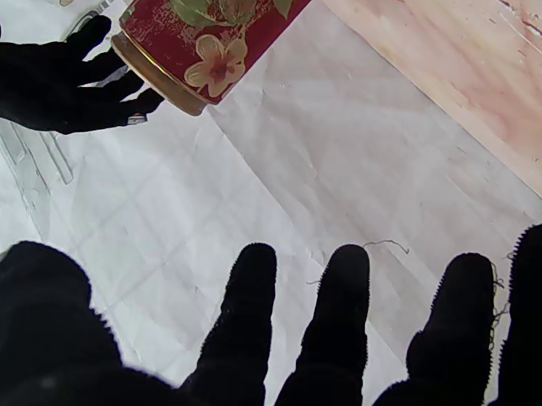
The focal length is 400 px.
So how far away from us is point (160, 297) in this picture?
around 57.8 cm
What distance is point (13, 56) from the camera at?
around 32.9 cm
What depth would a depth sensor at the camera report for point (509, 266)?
around 43.6 cm
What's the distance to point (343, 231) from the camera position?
around 49.9 cm
